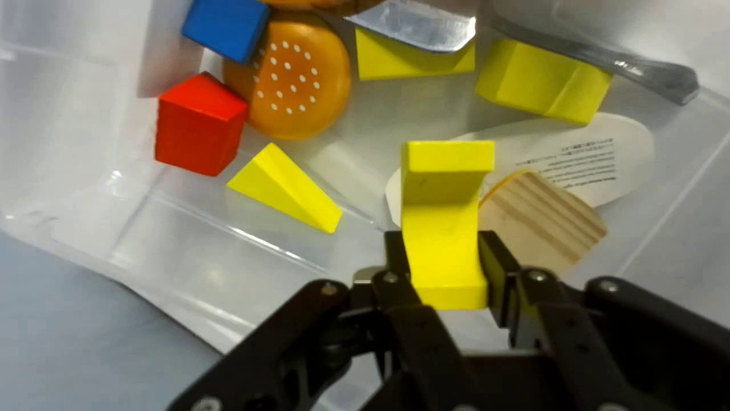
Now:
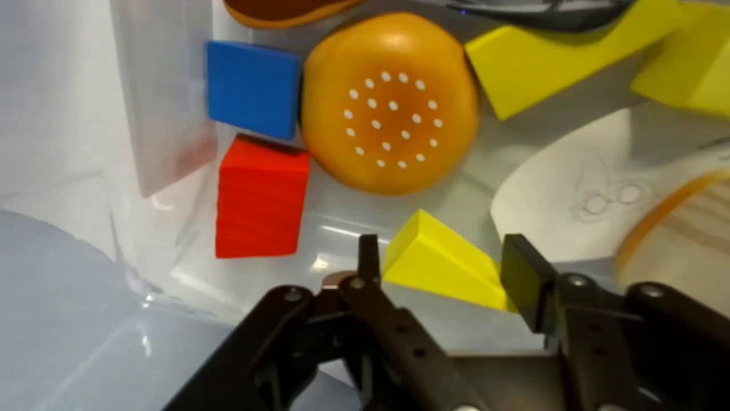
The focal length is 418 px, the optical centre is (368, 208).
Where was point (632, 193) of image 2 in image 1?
hidden
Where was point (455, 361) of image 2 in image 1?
on the gripper
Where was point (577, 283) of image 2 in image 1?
on the gripper
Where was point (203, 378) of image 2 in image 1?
on the gripper
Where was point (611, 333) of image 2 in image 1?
on the gripper
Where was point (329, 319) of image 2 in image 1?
on the gripper
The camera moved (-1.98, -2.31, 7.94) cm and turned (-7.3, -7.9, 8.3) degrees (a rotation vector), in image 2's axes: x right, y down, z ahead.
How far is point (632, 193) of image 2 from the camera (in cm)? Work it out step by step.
Same point in image 1: hidden, so can't triangulate
Depth ≈ 17.6 cm
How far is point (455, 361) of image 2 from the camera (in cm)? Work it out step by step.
Same point in image 1: it moves with the camera, so can't triangulate
Depth ≈ 9.3 cm
